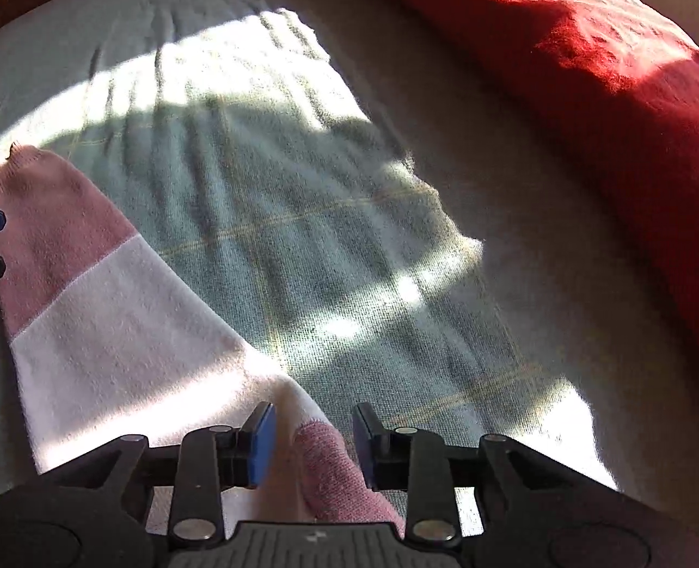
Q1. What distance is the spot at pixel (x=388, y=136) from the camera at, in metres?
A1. 0.344 m.

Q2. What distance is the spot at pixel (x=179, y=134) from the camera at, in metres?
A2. 0.324 m.

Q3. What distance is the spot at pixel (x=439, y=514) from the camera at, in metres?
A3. 0.061 m.

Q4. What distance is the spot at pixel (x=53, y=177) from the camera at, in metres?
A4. 0.282 m.

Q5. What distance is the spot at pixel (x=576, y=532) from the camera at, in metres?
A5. 0.050 m.

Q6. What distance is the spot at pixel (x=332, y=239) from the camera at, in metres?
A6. 0.279 m.

